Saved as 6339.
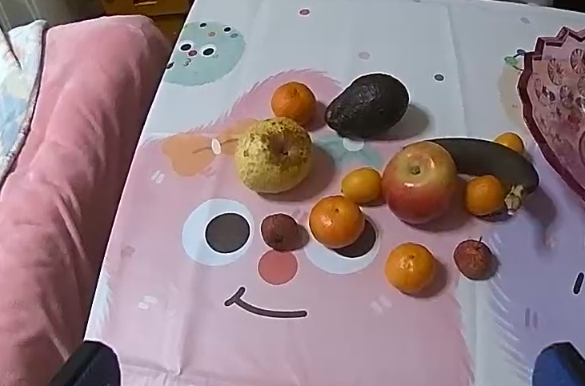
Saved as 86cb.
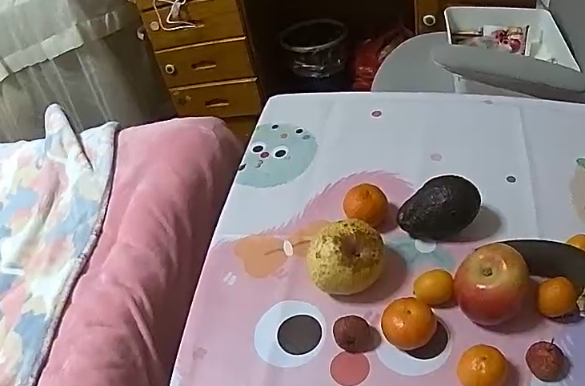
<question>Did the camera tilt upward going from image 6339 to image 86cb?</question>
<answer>yes</answer>
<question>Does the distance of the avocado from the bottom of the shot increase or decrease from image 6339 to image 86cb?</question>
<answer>decrease</answer>
